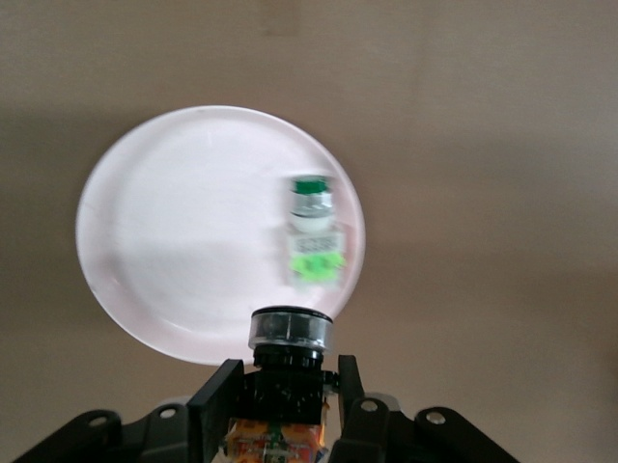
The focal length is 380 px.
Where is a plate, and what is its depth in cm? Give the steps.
Location: (185, 203)
Opposite edges: (93, 294), (341, 166)
Size in the image = √((341 - 93)² + (294 - 166)²) = 279 px
True size ≈ 18.7 cm
Depth = focal length · true size / size in the image = 380 · 18.7 / 279 = 25.5 cm
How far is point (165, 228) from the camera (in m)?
0.254
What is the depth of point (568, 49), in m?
0.259
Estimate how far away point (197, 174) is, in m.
0.245
